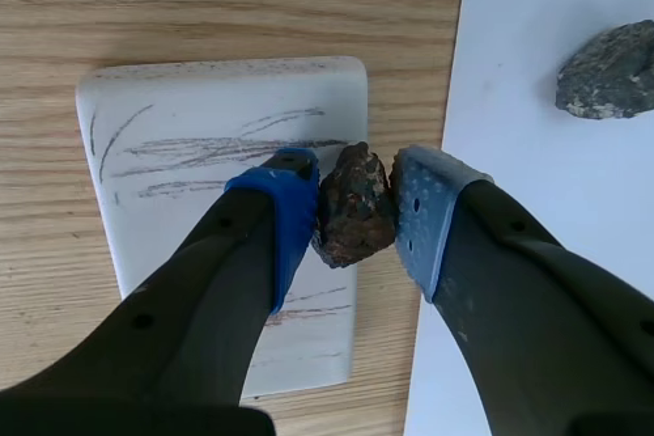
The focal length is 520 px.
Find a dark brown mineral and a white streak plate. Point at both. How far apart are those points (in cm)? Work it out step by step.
Dark brown mineral: at (353, 204), depth ~ 12.6 cm
White streak plate: at (168, 173), depth ~ 11.5 cm
Difference in the image plane ~ 4.3 cm
Depth difference = 12.6 - 11.5 = 1.1 cm
Straight-line distance = sqrt(difference in the image plane**2 + depth difference**2) = sqrt(4.3**2 + 1.1**2) = 4.4 cm
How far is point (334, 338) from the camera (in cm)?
14.8
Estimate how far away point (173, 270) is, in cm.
8.5
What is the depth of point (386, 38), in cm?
12.3
